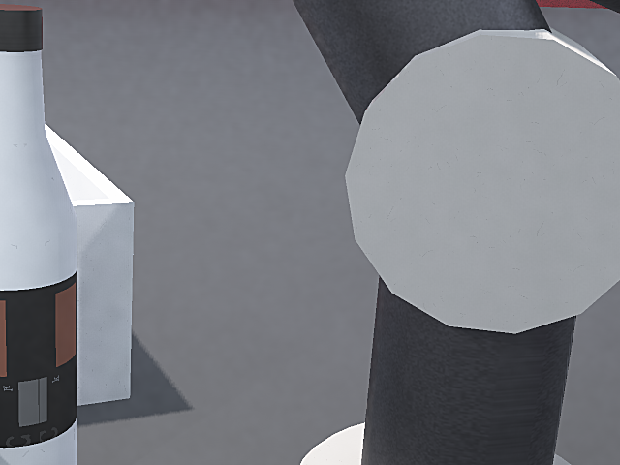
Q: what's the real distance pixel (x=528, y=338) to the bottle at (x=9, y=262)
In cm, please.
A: 21.5 cm
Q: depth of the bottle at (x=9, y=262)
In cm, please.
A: 41.4 cm
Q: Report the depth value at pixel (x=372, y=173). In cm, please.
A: 35.3 cm
